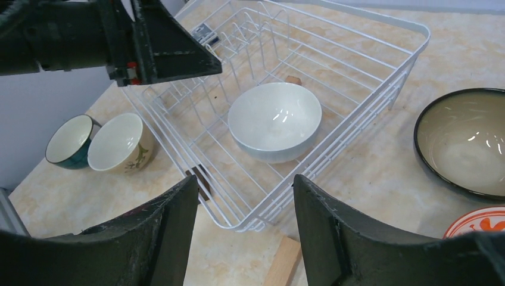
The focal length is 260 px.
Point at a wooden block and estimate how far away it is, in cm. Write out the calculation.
Pixel: (286, 258)
Edges: (273, 260), (294, 269)
Apparent size = sqrt((294 - 273)^2 + (269 - 260)^2) = 23 px
Actual size: about 2.7 cm
Depth = focal length * actual size / apparent size = 260 * 2.7 / 23 = 30.5 cm
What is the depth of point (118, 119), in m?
0.480
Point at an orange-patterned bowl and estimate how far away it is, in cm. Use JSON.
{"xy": [485, 220], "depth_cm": 23.2}
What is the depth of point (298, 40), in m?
0.511
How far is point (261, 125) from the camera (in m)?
0.344
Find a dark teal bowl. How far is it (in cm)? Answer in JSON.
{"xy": [69, 143], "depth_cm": 50.9}
